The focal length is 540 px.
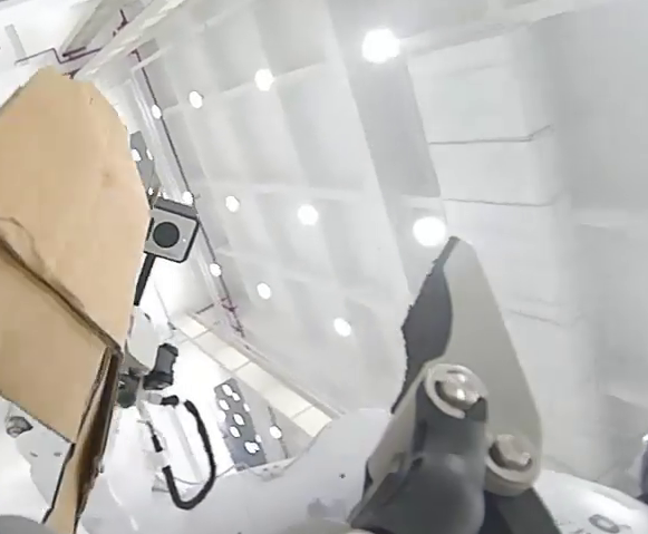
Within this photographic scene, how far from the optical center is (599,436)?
6.131 metres

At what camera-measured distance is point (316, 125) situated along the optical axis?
22.511 feet

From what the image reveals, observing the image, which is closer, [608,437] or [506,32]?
[506,32]

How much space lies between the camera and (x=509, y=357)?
10.6 centimetres

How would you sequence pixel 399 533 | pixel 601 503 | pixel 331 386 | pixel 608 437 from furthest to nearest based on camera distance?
1. pixel 331 386
2. pixel 608 437
3. pixel 601 503
4. pixel 399 533

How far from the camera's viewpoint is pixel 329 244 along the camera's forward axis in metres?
7.548

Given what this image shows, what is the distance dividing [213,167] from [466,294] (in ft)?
28.176

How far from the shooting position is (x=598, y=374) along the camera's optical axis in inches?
232.44

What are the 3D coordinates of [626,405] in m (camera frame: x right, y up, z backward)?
(2.708, -1.249, -5.848)

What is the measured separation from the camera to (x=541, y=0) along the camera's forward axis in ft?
16.052

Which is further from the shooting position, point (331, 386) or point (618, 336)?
point (331, 386)

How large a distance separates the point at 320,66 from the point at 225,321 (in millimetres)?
4249

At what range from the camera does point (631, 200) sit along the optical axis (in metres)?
5.168

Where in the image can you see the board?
(25, 263)

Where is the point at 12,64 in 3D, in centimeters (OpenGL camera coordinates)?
(-422.8, 283.8, -644.9)

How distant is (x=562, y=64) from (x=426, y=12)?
1338 mm

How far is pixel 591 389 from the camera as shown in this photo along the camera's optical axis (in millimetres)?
6001

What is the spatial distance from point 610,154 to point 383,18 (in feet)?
8.146
